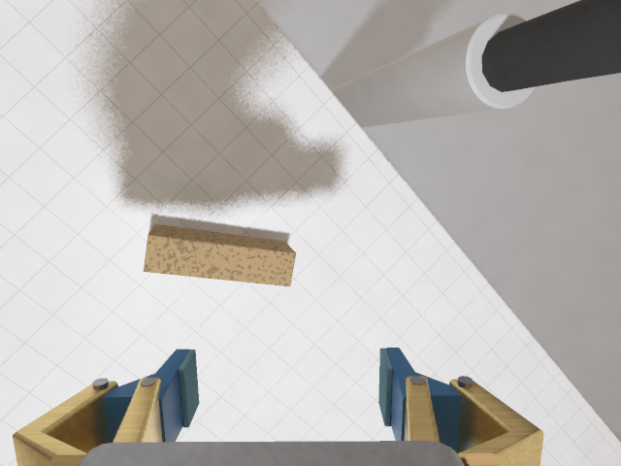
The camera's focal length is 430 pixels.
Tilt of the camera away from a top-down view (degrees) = 18
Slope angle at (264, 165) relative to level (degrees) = 0
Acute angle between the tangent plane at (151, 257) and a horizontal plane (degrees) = 0
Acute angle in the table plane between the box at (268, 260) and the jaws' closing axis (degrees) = 11
